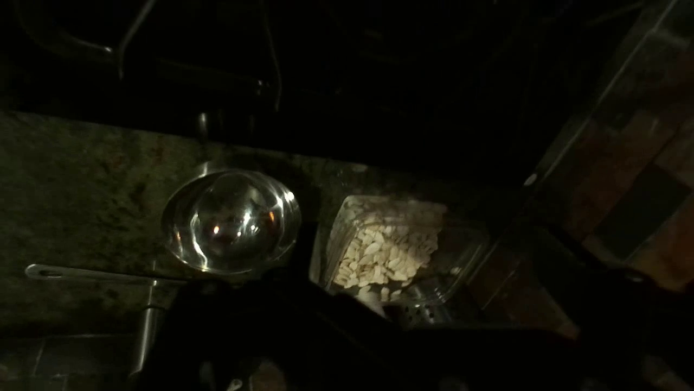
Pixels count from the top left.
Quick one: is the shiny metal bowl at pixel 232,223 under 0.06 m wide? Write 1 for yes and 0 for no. 0
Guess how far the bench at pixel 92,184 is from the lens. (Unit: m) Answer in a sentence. The depth is 0.350 m.
